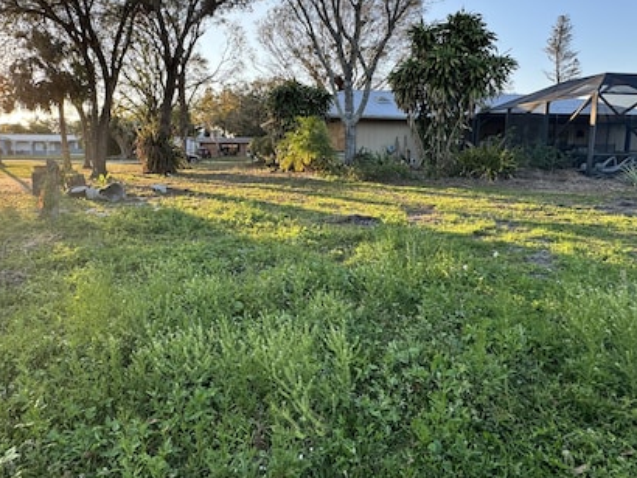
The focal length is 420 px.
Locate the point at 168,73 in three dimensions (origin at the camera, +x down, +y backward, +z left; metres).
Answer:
(-6.35, -15.00, 5.76)

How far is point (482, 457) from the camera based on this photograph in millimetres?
1977

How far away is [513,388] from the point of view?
7.98 ft

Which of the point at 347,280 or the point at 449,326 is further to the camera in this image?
the point at 347,280

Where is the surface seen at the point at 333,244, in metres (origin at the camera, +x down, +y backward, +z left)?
(0.04, -5.21, -0.14)

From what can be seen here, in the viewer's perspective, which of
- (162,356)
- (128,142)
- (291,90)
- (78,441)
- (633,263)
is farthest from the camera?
(128,142)

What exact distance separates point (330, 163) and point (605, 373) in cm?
1194

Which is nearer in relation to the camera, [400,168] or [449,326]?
[449,326]

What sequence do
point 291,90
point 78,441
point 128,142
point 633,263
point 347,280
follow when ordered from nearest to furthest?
point 78,441 → point 347,280 → point 633,263 → point 291,90 → point 128,142

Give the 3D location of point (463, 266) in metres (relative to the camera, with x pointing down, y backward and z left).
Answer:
(0.21, -4.09, -1.27)

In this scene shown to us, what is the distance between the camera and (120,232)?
551 cm

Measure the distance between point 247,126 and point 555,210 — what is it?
98.2 feet

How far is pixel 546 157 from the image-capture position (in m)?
14.9

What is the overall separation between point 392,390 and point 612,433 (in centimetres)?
93

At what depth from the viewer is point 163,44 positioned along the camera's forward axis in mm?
14674

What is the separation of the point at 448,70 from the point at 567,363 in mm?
10421

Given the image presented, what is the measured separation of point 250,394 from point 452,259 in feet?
8.84

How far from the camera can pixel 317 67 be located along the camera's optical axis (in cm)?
2141

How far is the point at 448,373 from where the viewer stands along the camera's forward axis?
7.95 feet

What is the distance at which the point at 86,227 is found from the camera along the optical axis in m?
5.81

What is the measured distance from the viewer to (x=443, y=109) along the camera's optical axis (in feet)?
40.1

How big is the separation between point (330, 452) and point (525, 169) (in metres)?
14.4

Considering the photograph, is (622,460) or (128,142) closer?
(622,460)
